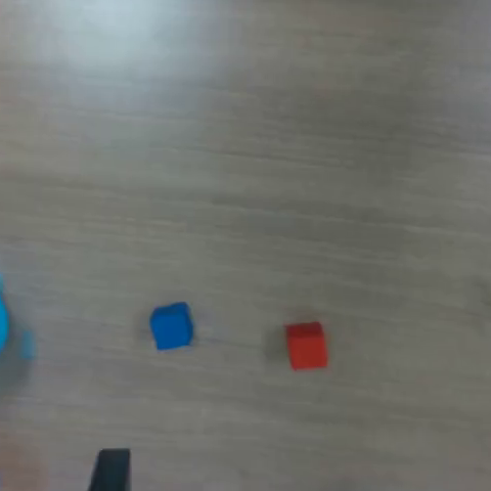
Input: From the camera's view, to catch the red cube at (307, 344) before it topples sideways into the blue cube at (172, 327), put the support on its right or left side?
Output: left
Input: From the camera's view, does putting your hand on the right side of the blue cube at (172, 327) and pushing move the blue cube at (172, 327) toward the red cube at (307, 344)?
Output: no
